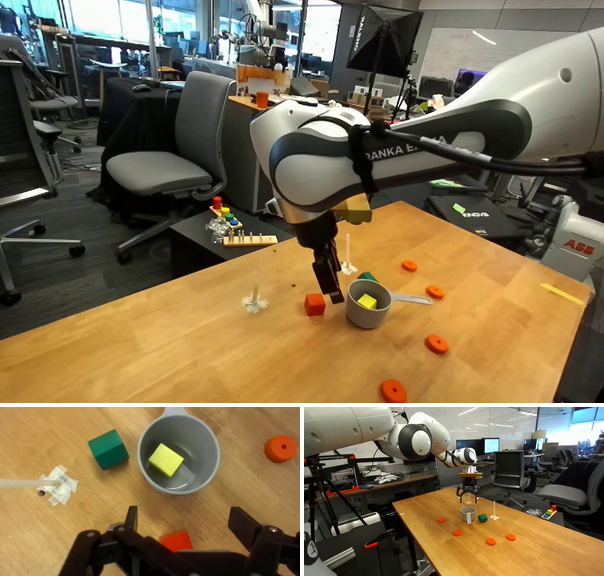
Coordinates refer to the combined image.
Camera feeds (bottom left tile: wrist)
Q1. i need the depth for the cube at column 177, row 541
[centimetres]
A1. 19.1

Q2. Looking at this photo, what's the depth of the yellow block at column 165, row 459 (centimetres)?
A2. 20.2

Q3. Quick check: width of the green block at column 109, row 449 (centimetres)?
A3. 3.6

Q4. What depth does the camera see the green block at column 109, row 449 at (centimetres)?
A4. 19.6

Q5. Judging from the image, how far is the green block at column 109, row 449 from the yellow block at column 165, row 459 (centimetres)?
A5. 6.6

